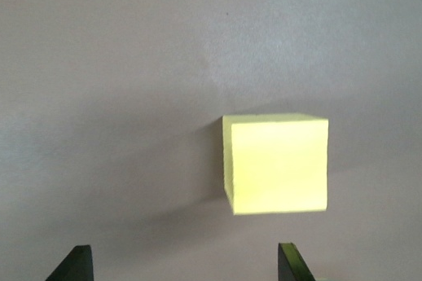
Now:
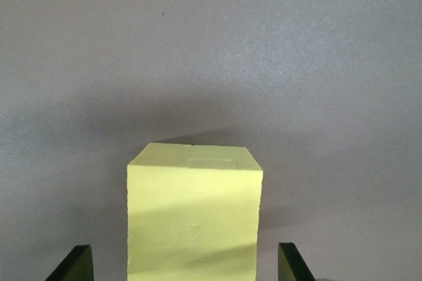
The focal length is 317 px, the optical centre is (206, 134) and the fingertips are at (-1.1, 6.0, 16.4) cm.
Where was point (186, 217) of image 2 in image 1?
[275, 160]
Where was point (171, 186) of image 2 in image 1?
[263, 137]
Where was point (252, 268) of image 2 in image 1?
[323, 193]
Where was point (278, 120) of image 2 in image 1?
[320, 90]
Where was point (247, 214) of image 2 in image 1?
[318, 154]
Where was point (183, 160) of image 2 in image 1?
[266, 120]
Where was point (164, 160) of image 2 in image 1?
[252, 120]
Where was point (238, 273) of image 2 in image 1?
[314, 198]
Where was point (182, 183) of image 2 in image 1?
[271, 134]
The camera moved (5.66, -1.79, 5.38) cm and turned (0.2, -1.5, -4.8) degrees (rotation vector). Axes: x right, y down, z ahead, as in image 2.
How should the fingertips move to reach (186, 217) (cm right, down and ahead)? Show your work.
Match in image 1: (275, 160)
Lens distortion: small
Corrected for the turn = (275, 160) rotated by (-0.2, 1.5, 4.8) degrees = (281, 167)
Parallax in x = 281 - 186 = 95 px
Pixels from centre = 281 - 206 = 75 px
Depth = (focal length * move right - pixels from centre * move ahead) / parallax = (317 * 5.66 - 75 * 5.38) / 95 = (1794.22 - 403.5) / 95 = 1390.72 / 95 = 14.6 cm
Right of the camera = (x - centre x) * depth / focal length = (186 - 206) * 14.6 / 317 = -0.9 cm
Down from the camera = (y - centre y) * depth / focal length = (217 - 134) * 14.6 / 317 = 3.8 cm
From the fingertips = (right, down, depth) - fingertips = (-0.9, 3.8, 14.6) - (-1.1, 6.0, 16.4) = (0.2, -2.2, -1.8) cm
If I closed now, would that point be between the fingertips? no
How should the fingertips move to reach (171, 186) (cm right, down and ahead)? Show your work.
Match in image 1: (263, 137)
Lens distortion: small
Corrected for the turn = (263, 137) rotated by (-0.2, 1.5, 4.8) degrees = (271, 143)
Parallax in x = 271 - 171 = 100 px
Pixels from centre = 271 - 206 = 65 px
Depth = (focal length * move right - pixels from centre * move ahead) / parallax = (317 * 5.66 - 65 * 5.38) / 100 = (1794.22 - 349.7) / 100 = 1444.52 / 100 = 14.4 cm
Right of the camera = (x - centre x) * depth / focal length = (171 - 206) * 14.4 / 317 = -1.6 cm
Down from the camera = (y - centre y) * depth / focal length = (186 - 134) * 14.4 / 317 = 2.4 cm
From the fingertips = (right, down, depth) - fingertips = (-1.6, 2.4, 14.4) - (-1.1, 6.0, 16.4) = (-0.5, -3.6, -2.0) cm
If I closed now, would that point be between the fingertips? no
